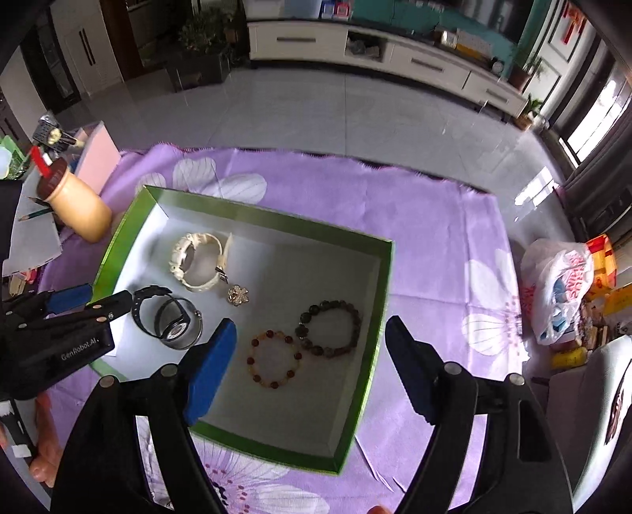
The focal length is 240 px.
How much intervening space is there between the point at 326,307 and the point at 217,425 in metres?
0.175

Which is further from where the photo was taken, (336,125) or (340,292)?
(336,125)

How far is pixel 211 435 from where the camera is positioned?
146 millimetres

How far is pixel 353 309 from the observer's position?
9.75 inches

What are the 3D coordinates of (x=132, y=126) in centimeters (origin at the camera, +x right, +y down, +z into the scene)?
(-108.1, -78.6, 100.1)

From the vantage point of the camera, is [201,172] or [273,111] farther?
[273,111]

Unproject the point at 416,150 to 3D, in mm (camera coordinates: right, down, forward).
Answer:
(483, -496, 980)

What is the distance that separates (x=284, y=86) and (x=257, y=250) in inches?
51.06

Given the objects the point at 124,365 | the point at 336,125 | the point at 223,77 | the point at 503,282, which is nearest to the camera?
the point at 124,365

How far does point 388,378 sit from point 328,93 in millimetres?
1370

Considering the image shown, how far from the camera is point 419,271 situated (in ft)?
0.906

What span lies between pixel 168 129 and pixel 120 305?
4.052 ft

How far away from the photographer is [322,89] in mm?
1136

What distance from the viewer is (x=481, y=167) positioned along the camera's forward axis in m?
1.002

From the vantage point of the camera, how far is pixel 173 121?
0.997 metres

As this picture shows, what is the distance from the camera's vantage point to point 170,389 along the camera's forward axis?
0.061 metres

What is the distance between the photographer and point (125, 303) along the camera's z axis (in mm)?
148

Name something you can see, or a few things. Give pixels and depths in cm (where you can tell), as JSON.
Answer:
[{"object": "gold flower brooch", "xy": [238, 295], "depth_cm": 24.4}, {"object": "amber bead bracelet", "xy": [274, 364]}, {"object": "silver bangle", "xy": [201, 325]}, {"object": "plastic bag", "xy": [561, 285]}, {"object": "dark bead bracelet", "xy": [330, 328]}, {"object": "cream watch", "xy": [197, 261], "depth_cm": 26.2}]
